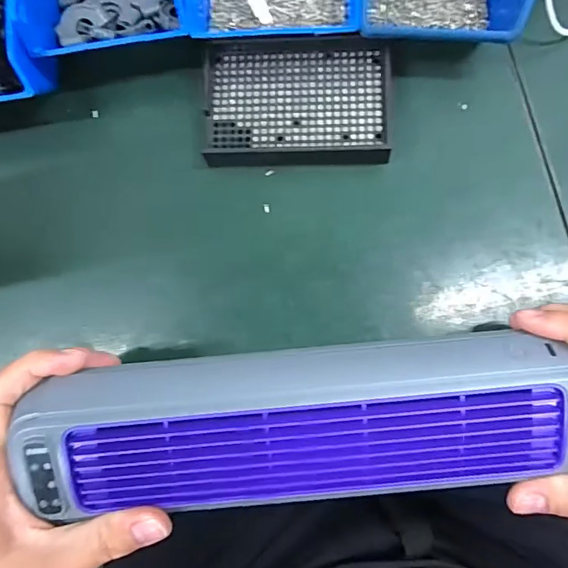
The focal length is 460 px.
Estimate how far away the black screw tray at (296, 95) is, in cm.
34.1
